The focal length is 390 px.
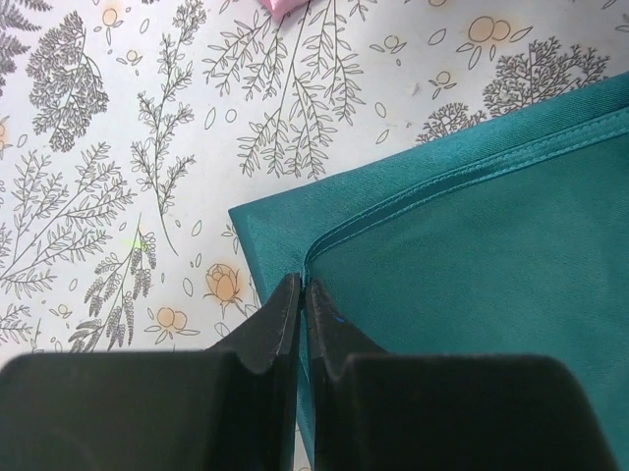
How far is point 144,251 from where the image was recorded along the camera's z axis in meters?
0.20

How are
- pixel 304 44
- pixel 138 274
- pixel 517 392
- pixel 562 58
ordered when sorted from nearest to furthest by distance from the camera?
pixel 517 392 → pixel 562 58 → pixel 304 44 → pixel 138 274

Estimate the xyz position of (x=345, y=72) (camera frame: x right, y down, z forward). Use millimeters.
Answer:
(18, -77, 176)

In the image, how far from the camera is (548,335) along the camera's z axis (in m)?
0.16

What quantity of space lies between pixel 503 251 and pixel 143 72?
19.7 cm

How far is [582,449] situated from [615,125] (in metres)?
0.17

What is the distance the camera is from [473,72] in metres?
0.16

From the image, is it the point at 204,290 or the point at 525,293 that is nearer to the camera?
the point at 525,293

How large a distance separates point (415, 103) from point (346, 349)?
0.13 m

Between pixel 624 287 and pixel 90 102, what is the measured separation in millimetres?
270

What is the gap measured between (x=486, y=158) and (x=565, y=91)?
0.04 m

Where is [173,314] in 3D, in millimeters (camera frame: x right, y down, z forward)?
(-70, 40, 203)

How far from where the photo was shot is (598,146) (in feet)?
0.49

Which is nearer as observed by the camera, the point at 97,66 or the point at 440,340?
the point at 440,340

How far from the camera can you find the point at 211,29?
19.1 cm

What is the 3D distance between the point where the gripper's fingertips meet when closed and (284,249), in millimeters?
44

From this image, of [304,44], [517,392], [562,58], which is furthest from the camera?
[304,44]

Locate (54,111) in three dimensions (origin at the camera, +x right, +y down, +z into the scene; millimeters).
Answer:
(-143, -72, 215)

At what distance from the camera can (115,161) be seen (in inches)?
8.16

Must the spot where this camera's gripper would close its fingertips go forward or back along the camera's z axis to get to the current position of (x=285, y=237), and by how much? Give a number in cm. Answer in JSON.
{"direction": "forward", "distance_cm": 3.9}

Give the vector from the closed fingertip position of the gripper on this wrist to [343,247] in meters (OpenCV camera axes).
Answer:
(0.019, -0.014, 0.035)

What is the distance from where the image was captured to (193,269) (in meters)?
0.20

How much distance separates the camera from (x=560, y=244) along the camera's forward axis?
0.16 meters

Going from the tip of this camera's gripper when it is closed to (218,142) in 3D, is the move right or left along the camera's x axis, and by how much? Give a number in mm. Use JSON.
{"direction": "left", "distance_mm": 43}

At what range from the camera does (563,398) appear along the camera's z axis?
0.103 feet

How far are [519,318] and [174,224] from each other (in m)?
0.17

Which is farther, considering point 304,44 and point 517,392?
point 304,44
